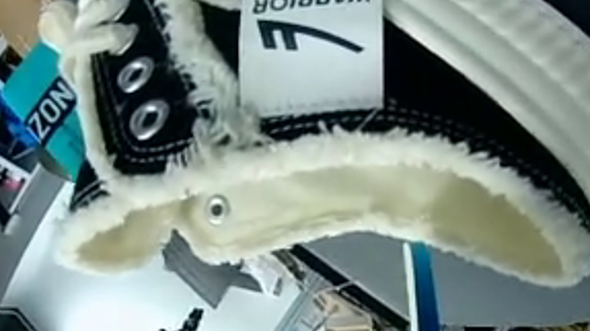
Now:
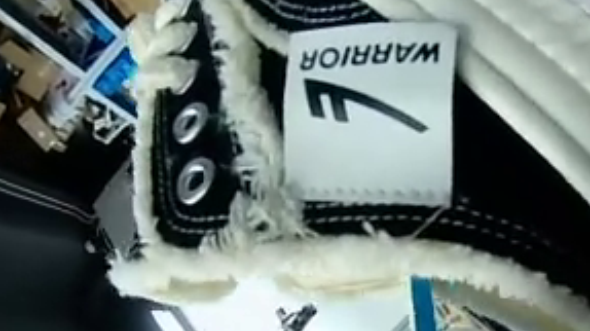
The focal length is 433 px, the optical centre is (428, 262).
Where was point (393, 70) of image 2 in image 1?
[333, 9]
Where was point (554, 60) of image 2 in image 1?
[454, 1]
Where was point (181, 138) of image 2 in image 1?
[128, 88]
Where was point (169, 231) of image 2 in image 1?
[128, 164]
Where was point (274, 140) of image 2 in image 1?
[227, 73]
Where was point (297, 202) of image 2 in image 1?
[254, 118]
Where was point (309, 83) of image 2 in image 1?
[262, 23]
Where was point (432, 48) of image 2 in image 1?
out of view
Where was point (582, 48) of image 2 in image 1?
out of view
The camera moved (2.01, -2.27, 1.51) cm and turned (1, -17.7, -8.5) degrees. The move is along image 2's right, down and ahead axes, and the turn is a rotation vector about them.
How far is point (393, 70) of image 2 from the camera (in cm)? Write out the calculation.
Same point in image 1: (333, 9)
Lens distortion: too large to triangulate
Estimated depth ≈ 7.3 cm
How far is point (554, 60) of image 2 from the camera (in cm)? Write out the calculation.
Same point in image 1: (454, 1)
Lens distortion: too large to triangulate
Estimated depth ≈ 7.1 cm
